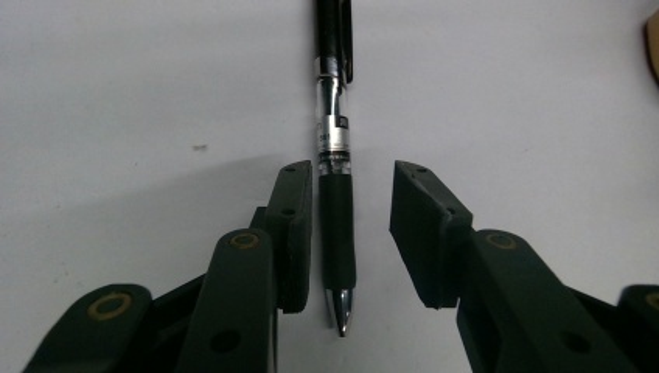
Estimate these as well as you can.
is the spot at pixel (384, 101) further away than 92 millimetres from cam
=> Yes.
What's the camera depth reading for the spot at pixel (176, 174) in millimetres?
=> 113 millimetres.
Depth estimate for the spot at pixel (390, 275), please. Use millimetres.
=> 125 millimetres.
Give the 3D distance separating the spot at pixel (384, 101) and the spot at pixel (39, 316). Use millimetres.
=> 134 millimetres.
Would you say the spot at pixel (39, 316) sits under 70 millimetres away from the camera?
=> No.
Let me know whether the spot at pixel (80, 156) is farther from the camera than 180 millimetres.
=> No.
